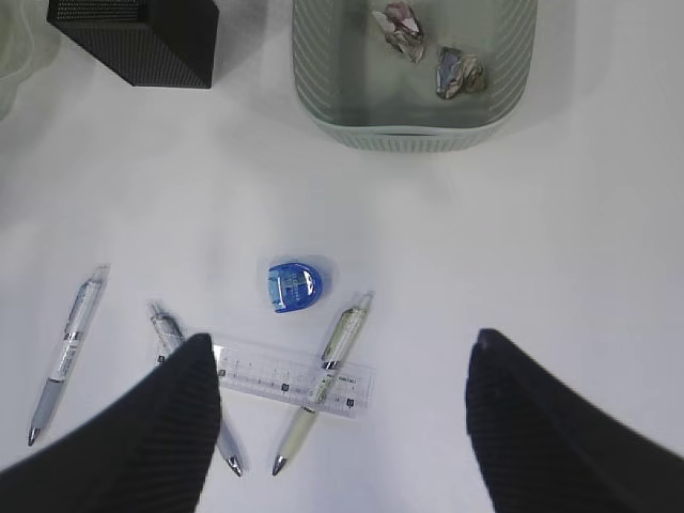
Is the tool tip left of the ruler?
nope
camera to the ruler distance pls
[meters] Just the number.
0.407
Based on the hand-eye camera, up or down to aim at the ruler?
down
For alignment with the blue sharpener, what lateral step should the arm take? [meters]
left: 0.029
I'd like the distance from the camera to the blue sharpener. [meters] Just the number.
0.397
